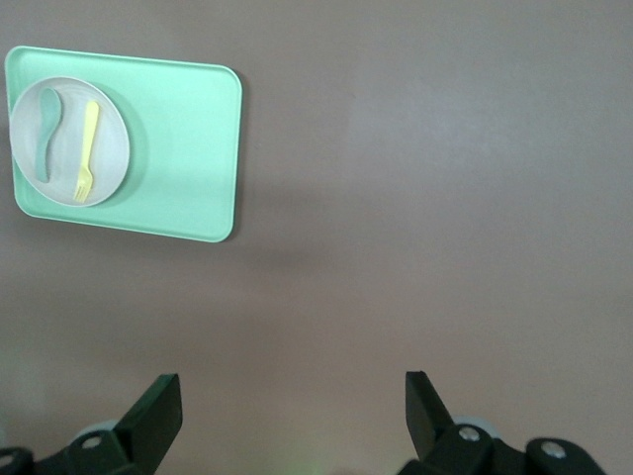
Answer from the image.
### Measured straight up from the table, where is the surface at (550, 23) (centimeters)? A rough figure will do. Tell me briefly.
Measured up from the table, the surface at (550, 23) is at 0 centimetres.

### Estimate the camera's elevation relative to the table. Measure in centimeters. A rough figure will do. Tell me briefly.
The lens's height over the table is 58 centimetres.

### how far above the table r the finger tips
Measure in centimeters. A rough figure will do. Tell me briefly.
To bring its tips level with the table, the hand must descend 43 centimetres.

